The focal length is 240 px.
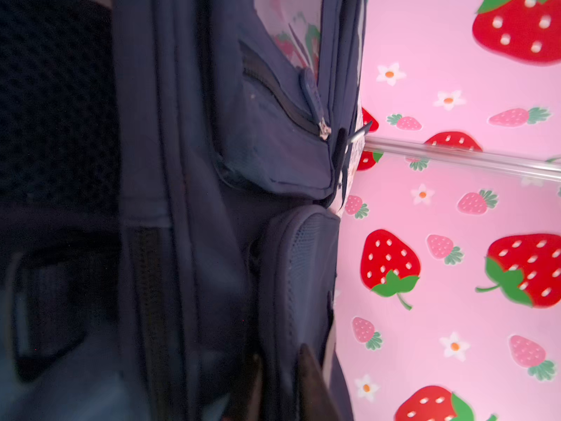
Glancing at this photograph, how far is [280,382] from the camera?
0.070 metres

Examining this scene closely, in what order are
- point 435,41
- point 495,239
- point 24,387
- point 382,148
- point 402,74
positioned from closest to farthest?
1. point 24,387
2. point 435,41
3. point 402,74
4. point 495,239
5. point 382,148

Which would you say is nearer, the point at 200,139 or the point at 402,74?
the point at 200,139

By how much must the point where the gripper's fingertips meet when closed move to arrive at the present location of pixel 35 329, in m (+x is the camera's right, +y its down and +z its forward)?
(-0.058, -0.029, -0.038)

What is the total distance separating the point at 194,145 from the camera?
0.062 m

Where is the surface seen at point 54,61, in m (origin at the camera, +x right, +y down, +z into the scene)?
(-0.052, -0.032, 0.055)

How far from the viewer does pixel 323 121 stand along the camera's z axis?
0.168 meters

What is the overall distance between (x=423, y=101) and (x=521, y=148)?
11.00 inches

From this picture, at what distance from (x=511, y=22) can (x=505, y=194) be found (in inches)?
17.06

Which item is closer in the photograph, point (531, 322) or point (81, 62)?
point (81, 62)

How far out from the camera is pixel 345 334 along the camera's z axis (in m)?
0.693

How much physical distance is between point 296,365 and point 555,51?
23.50 inches

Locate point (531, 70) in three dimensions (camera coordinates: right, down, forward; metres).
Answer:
(0.437, -0.227, 0.416)

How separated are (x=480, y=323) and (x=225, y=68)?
31.51 inches

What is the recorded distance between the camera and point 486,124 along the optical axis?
0.561m

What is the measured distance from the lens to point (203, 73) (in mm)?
64

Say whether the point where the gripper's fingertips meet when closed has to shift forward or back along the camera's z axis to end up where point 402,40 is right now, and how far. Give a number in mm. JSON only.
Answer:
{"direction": "forward", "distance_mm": 357}

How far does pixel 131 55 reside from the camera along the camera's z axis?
5.3cm

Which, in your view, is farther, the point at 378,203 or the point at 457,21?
the point at 378,203

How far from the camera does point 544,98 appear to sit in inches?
17.79

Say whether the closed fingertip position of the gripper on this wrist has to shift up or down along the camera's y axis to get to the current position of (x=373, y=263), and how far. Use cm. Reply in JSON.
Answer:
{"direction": "down", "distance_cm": 9.8}

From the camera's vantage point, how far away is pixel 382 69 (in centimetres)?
52.2

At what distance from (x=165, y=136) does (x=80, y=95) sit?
24mm

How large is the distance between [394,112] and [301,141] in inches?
24.51

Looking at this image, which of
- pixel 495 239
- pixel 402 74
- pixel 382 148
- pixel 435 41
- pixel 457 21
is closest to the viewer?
pixel 457 21

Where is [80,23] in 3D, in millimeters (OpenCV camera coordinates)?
(-48, -42, 58)

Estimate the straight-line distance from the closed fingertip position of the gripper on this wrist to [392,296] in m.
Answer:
0.689
